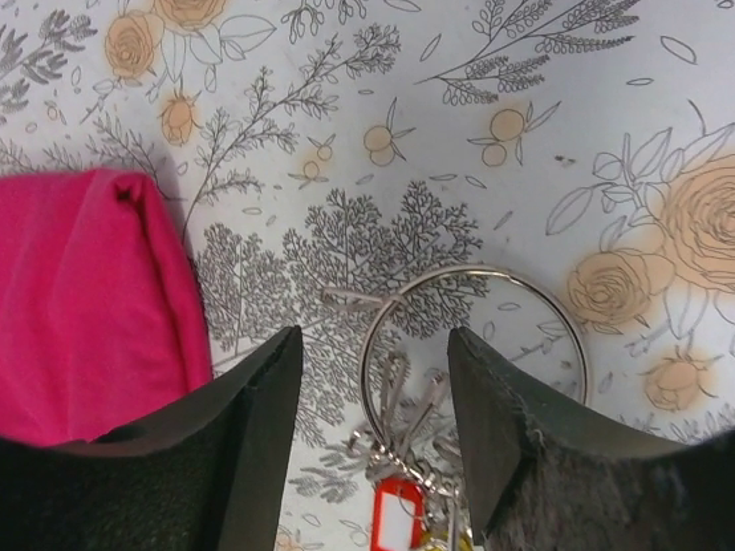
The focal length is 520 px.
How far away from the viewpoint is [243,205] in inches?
8.76

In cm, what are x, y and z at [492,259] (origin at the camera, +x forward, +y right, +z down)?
(19.0, 4.6, -0.6)

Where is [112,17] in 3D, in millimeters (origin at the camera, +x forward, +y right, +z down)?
(228, -112, -113)

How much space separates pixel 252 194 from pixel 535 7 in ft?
0.42

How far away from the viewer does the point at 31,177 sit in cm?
25.0

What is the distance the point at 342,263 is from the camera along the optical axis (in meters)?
0.21

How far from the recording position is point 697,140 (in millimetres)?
160

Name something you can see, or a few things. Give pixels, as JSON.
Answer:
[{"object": "thin silver keyring", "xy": [573, 345]}]

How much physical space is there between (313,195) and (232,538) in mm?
149

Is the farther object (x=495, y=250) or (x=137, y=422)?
(x=495, y=250)

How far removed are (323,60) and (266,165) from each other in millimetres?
48

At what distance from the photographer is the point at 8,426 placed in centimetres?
28.0

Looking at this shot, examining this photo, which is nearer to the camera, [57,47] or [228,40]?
[228,40]

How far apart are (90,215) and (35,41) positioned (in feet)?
0.34

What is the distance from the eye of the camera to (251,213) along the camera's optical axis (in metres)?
0.22

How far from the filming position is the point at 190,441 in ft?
0.23

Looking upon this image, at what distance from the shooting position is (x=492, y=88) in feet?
0.59

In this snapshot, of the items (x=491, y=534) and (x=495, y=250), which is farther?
(x=495, y=250)
